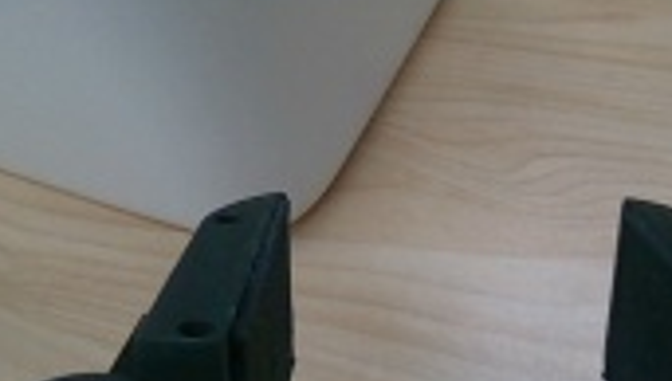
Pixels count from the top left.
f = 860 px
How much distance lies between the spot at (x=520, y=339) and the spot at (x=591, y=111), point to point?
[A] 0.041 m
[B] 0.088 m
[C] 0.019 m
B
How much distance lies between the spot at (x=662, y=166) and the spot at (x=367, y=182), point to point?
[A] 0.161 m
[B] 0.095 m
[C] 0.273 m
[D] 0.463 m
B
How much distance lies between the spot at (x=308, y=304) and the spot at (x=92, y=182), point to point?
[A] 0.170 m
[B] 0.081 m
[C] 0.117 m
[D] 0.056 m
B
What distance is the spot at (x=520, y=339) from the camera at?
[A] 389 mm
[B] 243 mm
B
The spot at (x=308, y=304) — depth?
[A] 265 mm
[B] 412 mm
A
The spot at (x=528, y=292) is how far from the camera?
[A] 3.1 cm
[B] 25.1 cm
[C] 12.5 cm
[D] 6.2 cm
B
